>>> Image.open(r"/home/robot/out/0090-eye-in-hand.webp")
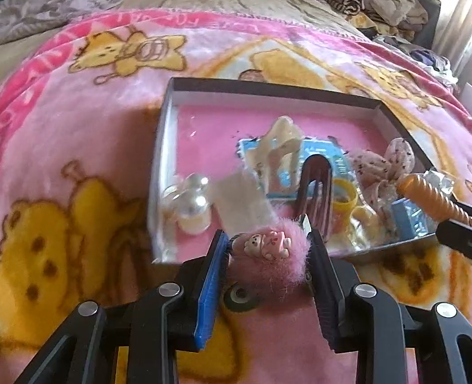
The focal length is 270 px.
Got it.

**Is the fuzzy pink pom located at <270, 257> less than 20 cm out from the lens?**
Yes

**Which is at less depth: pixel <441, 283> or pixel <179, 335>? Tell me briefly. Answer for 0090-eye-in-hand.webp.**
Looks like pixel <179, 335>.

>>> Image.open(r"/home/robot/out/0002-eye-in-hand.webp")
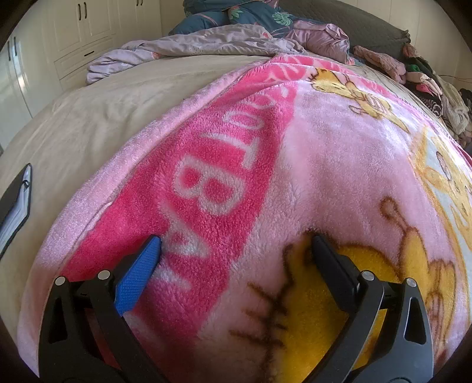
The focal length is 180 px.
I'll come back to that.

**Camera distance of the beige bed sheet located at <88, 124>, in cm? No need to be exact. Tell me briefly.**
About 21 cm.

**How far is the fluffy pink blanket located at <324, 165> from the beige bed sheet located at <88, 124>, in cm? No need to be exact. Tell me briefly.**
Somewhere around 33 cm.

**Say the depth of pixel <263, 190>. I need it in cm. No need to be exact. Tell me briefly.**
Roughly 11 cm.

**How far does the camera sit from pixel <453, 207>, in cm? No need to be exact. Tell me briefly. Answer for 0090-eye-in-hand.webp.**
About 14 cm.

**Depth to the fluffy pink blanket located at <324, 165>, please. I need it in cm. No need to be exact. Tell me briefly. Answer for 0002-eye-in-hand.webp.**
It's 12 cm away.

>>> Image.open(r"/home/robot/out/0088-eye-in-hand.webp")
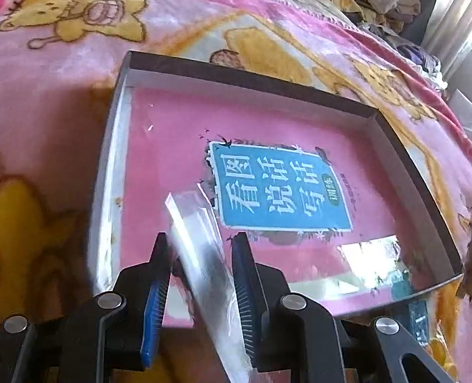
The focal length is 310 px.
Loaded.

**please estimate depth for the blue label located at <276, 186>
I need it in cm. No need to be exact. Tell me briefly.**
About 25 cm from the camera.

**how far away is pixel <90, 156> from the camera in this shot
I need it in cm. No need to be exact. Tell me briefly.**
It's roughly 21 cm from the lens.

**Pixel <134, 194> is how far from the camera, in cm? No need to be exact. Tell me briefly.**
Around 20 cm.

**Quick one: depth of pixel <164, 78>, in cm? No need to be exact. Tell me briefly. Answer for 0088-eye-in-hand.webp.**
27 cm, roughly.

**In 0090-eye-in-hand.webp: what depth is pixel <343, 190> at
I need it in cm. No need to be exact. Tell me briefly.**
Close to 25 cm.

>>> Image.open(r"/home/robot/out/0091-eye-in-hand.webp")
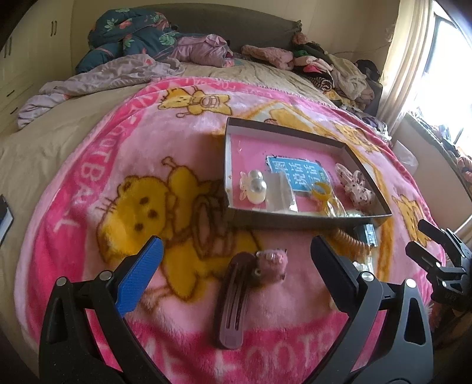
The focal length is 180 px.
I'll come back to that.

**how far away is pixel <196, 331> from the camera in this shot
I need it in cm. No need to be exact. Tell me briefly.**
Depth: 13 cm.

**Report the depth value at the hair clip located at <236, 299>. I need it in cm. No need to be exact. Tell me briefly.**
The camera is 16 cm from the hair clip located at <236, 299>.

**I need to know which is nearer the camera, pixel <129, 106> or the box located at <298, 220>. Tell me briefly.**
Going with the box located at <298, 220>.

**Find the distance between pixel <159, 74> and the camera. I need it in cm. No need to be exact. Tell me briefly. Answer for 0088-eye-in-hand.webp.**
Approximately 27 cm.

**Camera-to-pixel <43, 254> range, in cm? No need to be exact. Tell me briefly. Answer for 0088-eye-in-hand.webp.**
It's roughly 15 cm from the lens.

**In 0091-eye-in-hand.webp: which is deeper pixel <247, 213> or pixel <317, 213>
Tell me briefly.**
Pixel <317, 213>.

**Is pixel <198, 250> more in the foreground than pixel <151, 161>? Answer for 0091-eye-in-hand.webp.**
Yes

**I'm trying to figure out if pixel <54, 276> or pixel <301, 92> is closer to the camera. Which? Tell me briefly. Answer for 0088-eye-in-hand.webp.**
It looks like pixel <54, 276> is nearer.

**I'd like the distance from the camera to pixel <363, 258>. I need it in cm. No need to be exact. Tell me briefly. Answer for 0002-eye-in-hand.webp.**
Around 8 cm.

